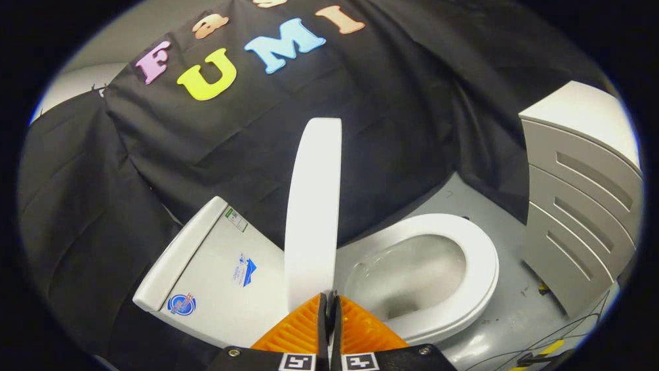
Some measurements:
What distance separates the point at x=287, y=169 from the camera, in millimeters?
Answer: Around 997 millimeters.
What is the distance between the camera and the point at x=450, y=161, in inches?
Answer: Around 44.6 inches.
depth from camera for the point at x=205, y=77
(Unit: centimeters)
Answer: Around 83.1 centimeters.
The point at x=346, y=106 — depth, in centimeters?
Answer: Around 96.8 centimeters.
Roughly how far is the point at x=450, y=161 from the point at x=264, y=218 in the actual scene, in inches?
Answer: Around 43.6 inches.
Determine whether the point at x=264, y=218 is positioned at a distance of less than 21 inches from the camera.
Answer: Nope.
